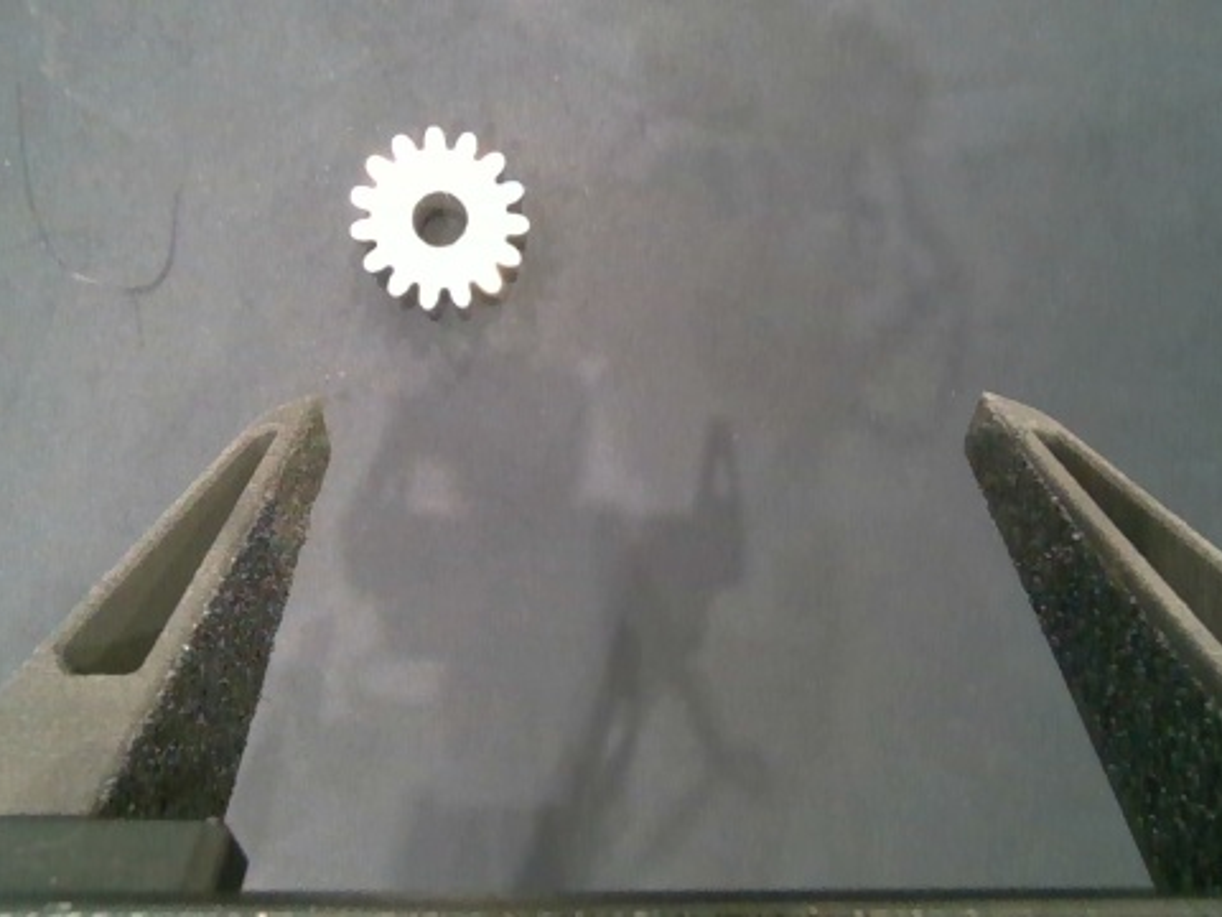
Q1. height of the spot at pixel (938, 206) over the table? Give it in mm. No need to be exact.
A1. Approximately 0 millimeters.

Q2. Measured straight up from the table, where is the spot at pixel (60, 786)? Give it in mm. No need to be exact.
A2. Approximately 201 millimeters.

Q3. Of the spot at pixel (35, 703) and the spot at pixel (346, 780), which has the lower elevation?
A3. The spot at pixel (346, 780).

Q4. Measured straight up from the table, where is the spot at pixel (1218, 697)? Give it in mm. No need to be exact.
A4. Approximately 200 millimeters.

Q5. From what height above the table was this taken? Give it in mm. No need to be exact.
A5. Approximately 267 millimeters.

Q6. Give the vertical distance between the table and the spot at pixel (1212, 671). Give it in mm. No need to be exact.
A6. Approximately 198 millimeters.

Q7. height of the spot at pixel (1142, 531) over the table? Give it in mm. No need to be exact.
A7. Approximately 178 millimeters.

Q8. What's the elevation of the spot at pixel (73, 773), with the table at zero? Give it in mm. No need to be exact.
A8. Approximately 200 millimeters.

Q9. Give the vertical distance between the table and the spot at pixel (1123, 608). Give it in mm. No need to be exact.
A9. Approximately 186 millimeters.

